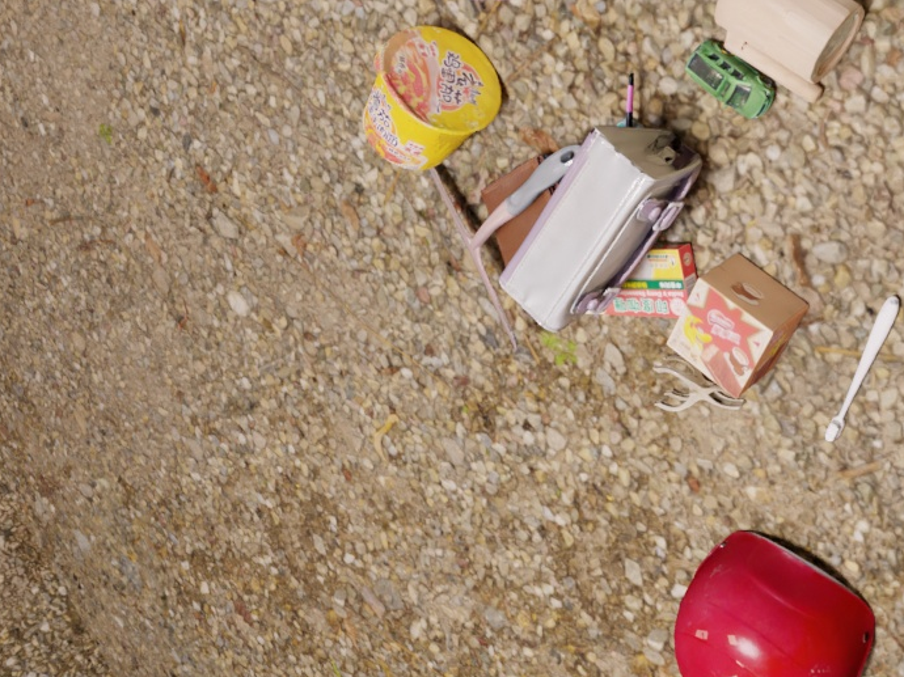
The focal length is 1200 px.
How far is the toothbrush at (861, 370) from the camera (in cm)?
116.6
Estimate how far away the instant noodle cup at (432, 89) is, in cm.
132.5
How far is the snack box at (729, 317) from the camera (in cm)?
119.7
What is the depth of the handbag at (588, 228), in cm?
119.0
